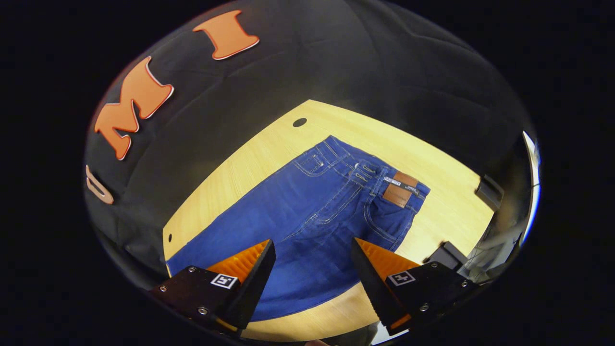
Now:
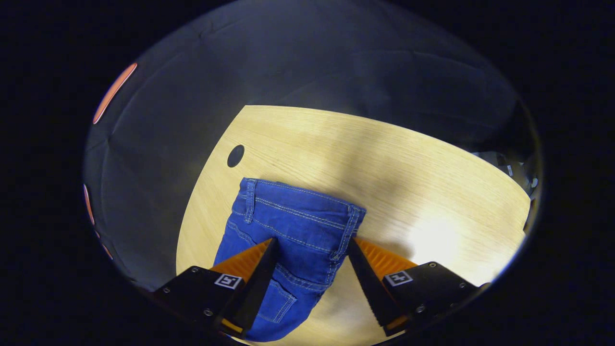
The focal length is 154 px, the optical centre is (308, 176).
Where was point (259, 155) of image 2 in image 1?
[317, 125]
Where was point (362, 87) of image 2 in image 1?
[387, 110]
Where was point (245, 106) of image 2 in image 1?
[309, 100]
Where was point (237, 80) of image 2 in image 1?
[310, 81]
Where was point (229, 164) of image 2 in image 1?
[295, 126]
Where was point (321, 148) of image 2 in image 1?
[351, 127]
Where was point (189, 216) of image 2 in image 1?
[242, 152]
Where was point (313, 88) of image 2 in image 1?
[354, 102]
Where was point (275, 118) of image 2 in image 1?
[330, 111]
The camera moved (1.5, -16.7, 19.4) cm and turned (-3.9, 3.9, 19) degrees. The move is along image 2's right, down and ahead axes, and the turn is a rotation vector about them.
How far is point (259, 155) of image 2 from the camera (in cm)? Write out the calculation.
In image 1: (317, 125)
Lens distortion: too large to triangulate
Depth by eye ≈ 25.2 cm
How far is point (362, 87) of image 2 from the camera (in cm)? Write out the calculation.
In image 1: (387, 110)
Lens distortion: too large to triangulate
Depth by eye ≈ 42.6 cm
